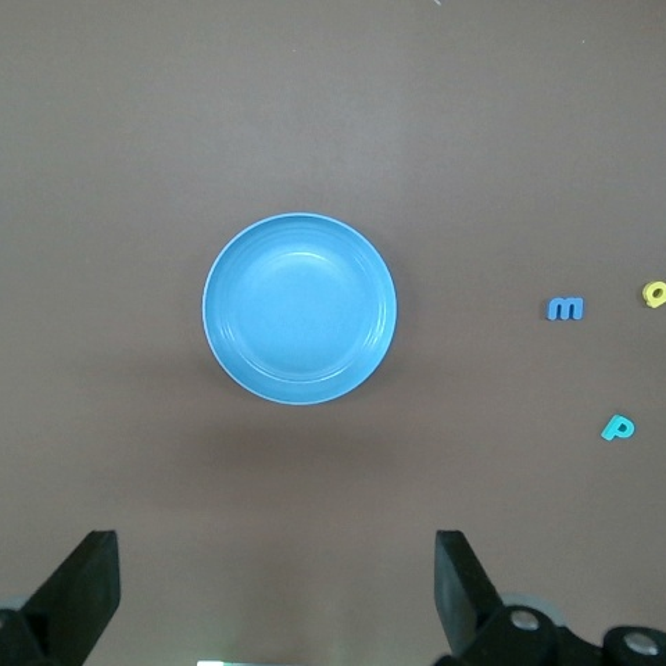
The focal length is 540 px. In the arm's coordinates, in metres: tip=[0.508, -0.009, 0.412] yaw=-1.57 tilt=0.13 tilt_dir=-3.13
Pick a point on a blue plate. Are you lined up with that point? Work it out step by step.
Blue plate: pixel (300, 304)
Where the gripper would land: (302, 313)
Error right in the image ≈ -0.002 m
Error up in the image ≈ 0.010 m
Image right, in the arm's axes = (cos(yaw), sin(yaw)) = (cos(-1.57), sin(-1.57)) = (0.001, -1.000)
Image up, in the arm's axes = (-sin(yaw), cos(yaw)) = (1.000, 0.001)
Move = error right * image right + error up * image up = -0.002 * (0.001, -1.000) + 0.010 * (1.000, 0.001) = (0.010, 0.002) m
New position = tip + move = (0.508, -0.009) + (0.010, 0.002) = (0.518, -0.007) m
Length of the move = sqrt(0.010^2 + 0.002^2) = 0.010 m
Lined up (within 0.02 m)? 0.010 < 0.02, so yes
